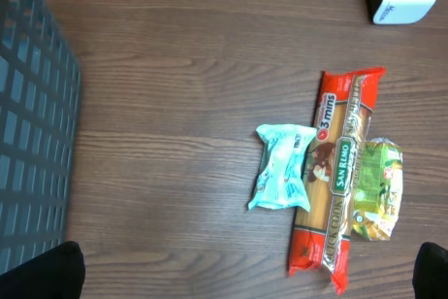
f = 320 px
- is the gripper right of the grey basket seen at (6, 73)
- yes
- Vertically, in the gripper's view, how far is the grey basket from the jaws' center line, in mm?
- up 15 mm
- how far in front of the tool tip is the grey basket, along the approach
Report lengths in mm.
- 184 mm
